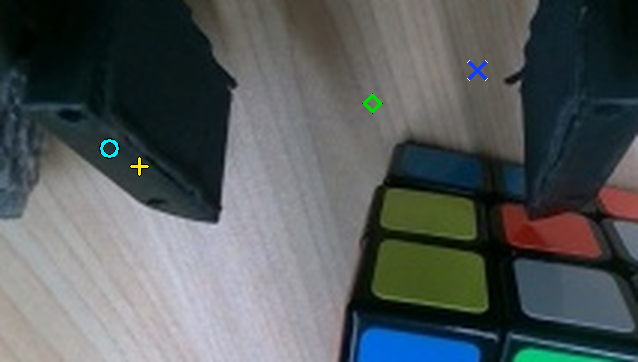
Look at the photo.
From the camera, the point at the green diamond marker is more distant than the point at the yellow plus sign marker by 4.4 cm.
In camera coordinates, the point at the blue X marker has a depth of 11.9 cm.
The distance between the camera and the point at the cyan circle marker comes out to 7.8 cm.
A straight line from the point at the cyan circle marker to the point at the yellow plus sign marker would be 0.5 cm long.
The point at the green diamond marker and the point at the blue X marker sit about 2.1 cm from each other.
